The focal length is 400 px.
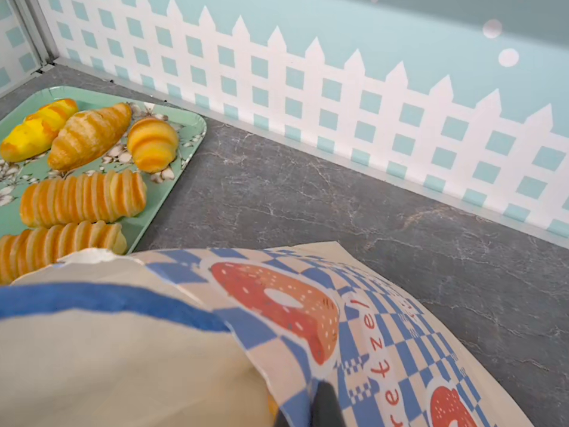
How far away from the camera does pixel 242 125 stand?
0.679 metres

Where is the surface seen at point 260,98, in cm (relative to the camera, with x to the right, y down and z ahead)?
(-3.9, -17.7, 65.0)

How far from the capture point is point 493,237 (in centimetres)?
52.2

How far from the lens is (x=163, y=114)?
664 mm

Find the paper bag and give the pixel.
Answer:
(94, 412)

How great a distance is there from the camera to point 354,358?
0.113 meters

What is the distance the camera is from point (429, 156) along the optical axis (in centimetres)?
56.7

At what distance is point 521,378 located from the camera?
0.415m

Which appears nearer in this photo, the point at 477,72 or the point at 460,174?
the point at 477,72

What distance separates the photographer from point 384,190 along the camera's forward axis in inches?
22.57

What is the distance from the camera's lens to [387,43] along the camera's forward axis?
1.602 ft

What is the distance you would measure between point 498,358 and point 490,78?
0.298m

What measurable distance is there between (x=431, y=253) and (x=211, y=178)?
320mm

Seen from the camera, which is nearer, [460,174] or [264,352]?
[264,352]

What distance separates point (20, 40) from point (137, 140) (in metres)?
0.421

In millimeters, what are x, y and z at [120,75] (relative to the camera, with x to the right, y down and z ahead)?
(-313, -251, 778)

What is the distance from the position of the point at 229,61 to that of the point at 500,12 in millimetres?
390

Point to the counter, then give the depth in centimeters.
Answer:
(522, 288), 47.7 centimeters

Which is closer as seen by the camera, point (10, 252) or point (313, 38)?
point (10, 252)
